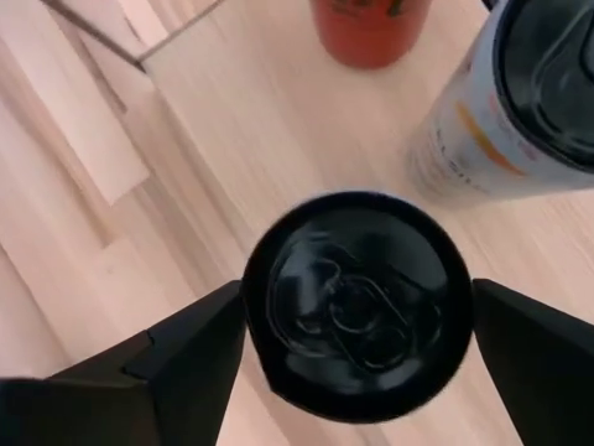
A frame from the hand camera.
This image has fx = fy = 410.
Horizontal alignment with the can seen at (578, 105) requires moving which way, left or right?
Right.
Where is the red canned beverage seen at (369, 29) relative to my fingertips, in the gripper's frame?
0.9cm to the right; 7.5cm up; 11.3cm forward.
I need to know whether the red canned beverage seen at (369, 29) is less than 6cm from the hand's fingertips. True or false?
False.
